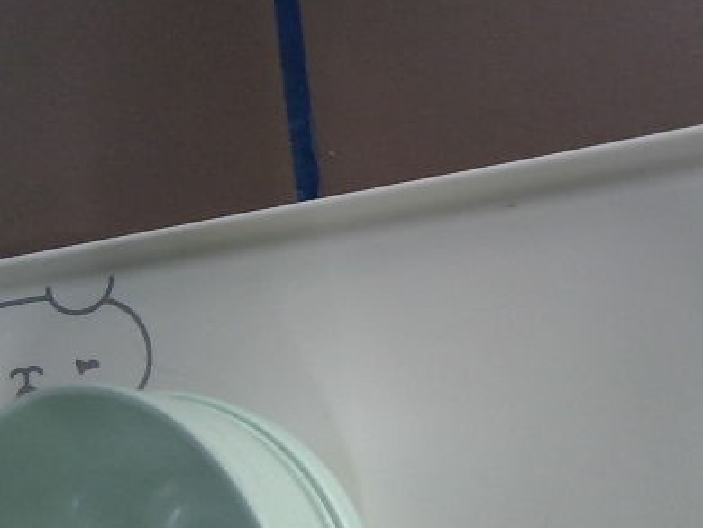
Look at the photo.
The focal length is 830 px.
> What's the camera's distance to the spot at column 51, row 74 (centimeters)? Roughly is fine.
35 cm
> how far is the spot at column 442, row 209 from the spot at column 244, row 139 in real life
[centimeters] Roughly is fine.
8 cm
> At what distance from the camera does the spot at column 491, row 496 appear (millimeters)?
274 mm
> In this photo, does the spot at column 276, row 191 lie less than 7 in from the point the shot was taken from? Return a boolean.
False
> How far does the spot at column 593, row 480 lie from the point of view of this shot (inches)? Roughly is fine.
10 in
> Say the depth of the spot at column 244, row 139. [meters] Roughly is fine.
0.32 m
